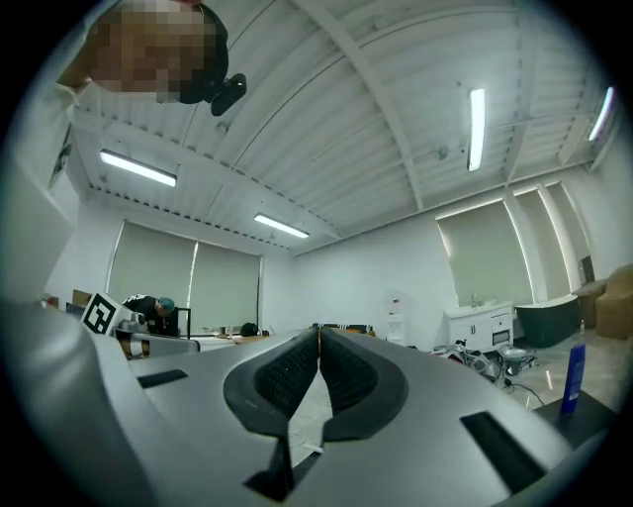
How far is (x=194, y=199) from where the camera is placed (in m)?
2.228

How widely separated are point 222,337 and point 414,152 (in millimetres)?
4933

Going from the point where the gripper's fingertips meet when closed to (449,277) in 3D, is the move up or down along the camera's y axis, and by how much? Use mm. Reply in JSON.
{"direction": "down", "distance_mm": 403}

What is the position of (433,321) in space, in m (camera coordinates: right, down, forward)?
(2.110, 1.260, 2.224)

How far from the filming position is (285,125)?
1.322m

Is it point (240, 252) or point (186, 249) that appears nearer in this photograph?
point (186, 249)

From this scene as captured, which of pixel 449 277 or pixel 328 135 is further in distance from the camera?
pixel 449 277

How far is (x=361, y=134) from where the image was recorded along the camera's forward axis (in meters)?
1.459

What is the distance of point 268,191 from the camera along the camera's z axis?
88.57 inches

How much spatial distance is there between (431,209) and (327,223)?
2.325 metres

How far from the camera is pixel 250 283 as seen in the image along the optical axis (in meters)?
3.851

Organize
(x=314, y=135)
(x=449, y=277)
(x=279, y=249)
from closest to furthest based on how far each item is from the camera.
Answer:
(x=314, y=135) → (x=449, y=277) → (x=279, y=249)

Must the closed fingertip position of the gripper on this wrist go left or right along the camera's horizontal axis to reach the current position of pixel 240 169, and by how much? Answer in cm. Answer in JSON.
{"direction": "left", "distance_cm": 110.2}

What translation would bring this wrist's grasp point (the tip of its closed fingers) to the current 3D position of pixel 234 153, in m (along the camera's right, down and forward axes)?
(-1.077, -1.326, 1.463)

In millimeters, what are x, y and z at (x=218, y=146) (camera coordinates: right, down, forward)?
(-1258, -1331, 1417)

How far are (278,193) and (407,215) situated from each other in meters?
2.566

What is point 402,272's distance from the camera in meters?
2.841

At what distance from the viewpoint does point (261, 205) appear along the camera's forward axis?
2649 millimetres

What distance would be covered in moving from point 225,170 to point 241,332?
347.1 centimetres

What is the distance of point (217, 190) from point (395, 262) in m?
3.673

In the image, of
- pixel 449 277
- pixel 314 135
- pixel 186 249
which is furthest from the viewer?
pixel 186 249

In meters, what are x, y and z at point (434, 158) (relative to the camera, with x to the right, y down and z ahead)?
(1.712, -1.396, 1.674)

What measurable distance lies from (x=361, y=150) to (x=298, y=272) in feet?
12.589

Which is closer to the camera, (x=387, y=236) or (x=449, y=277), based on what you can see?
(x=449, y=277)

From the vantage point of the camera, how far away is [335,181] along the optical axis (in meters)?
2.221

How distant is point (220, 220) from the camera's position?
9.838 ft

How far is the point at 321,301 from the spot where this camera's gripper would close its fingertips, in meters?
4.016
